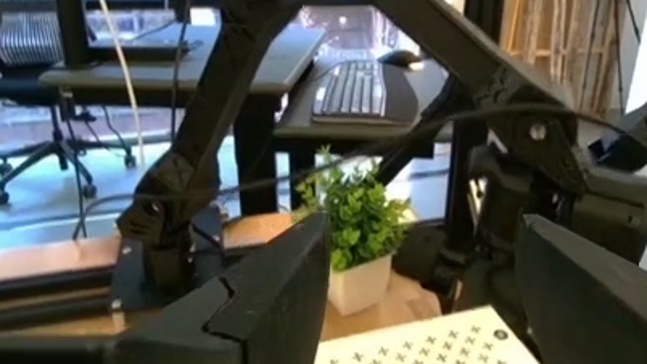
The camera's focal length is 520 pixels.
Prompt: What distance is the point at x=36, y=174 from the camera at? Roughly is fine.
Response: About 2825 mm

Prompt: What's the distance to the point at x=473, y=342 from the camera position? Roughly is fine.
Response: About 339 mm

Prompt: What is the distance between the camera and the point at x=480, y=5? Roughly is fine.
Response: About 554 mm

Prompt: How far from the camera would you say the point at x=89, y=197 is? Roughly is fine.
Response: About 2562 mm

